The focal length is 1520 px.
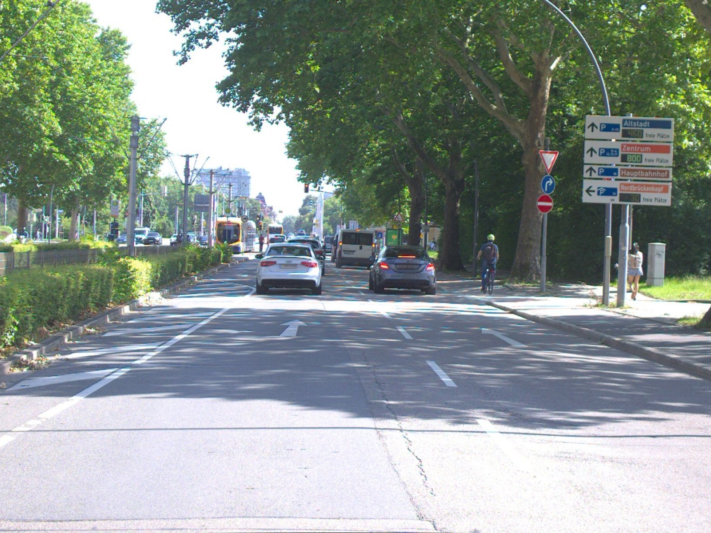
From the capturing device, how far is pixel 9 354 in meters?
18.2

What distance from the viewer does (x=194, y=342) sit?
76.8 ft

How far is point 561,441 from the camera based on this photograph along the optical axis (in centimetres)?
1298

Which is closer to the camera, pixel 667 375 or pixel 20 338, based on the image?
pixel 20 338

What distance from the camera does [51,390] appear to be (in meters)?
16.2

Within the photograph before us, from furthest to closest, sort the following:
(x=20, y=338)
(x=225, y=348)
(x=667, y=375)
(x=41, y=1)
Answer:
(x=41, y=1), (x=225, y=348), (x=667, y=375), (x=20, y=338)

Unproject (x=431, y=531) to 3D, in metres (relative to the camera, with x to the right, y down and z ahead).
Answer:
(0.42, 1.47, 8.51)

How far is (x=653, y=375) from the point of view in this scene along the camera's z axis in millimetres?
21061

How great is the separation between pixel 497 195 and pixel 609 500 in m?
67.6

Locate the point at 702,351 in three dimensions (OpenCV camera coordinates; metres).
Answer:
(5.52, 1.34, 24.32)

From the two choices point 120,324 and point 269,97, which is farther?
point 269,97

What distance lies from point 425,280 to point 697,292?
32.5ft

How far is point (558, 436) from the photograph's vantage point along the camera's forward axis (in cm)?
1348

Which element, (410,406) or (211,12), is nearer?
(410,406)

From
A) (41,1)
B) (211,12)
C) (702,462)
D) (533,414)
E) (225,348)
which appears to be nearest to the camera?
(702,462)

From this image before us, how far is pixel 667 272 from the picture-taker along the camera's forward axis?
48342 mm

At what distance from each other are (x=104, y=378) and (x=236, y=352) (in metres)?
4.42

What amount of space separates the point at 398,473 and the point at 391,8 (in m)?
36.7

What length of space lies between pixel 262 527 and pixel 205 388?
7.95 m

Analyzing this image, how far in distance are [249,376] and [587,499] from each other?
826 centimetres

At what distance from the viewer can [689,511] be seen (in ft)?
31.8

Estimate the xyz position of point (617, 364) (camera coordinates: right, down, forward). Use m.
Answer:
(3.91, 1.45, 22.80)

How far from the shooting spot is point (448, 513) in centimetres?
915
